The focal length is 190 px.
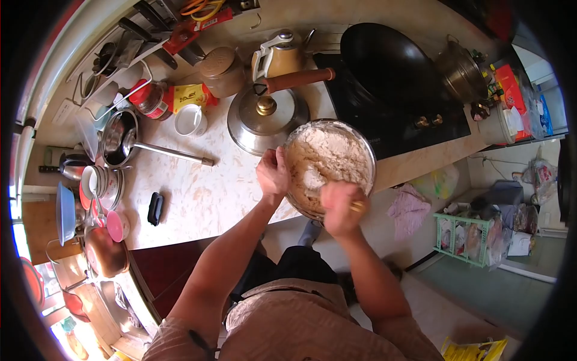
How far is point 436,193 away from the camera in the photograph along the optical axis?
85.4 cm

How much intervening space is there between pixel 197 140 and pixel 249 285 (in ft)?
1.521

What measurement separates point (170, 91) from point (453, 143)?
1044mm

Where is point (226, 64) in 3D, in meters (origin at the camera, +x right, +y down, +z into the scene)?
(-0.168, -0.293, 0.379)

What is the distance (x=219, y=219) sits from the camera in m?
0.500

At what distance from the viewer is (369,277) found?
269 millimetres

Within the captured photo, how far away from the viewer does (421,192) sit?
3.503ft

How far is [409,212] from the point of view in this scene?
1086 mm

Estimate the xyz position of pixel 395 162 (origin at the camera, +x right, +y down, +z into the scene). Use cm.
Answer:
(33.5, -5.9, 53.1)

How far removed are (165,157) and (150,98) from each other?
0.207 meters

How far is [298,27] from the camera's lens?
428mm

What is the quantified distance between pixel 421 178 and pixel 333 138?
991 mm

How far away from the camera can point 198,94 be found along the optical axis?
1.623 ft

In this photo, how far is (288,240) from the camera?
121.1cm

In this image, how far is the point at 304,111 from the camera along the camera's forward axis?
507 millimetres

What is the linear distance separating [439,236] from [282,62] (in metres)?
1.345

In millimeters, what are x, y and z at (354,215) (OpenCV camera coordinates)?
(88, 50, 247)
